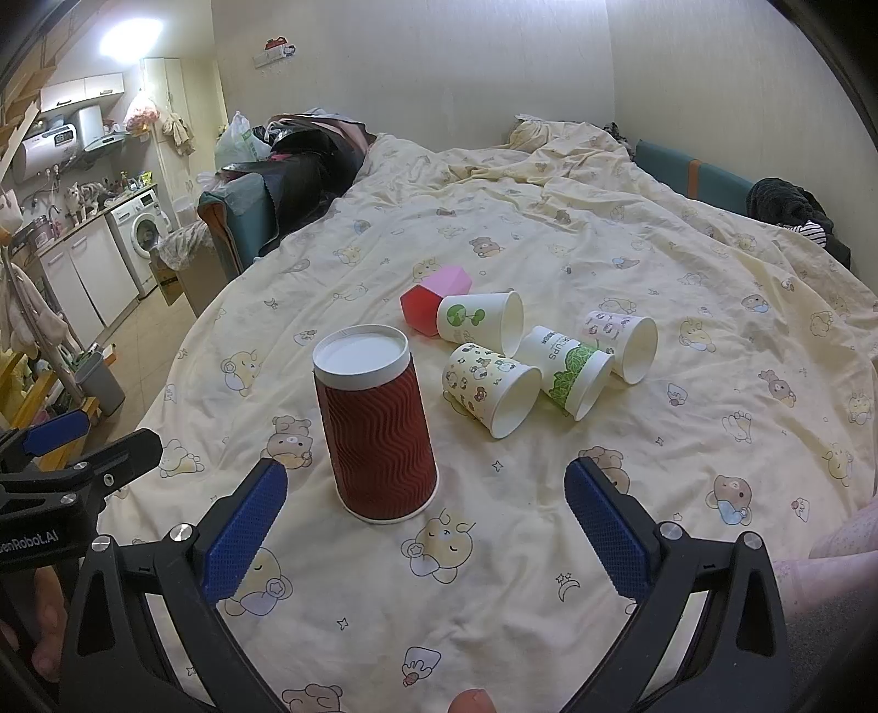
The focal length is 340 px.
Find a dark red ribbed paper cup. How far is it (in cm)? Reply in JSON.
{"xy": [376, 428], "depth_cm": 19.2}
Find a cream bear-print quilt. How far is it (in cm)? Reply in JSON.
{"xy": [686, 275], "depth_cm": 44.6}
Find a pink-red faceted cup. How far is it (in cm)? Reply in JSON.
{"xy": [434, 299], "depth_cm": 38.0}
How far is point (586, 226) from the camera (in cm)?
58.1
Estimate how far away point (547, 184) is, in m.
0.884
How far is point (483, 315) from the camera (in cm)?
33.3
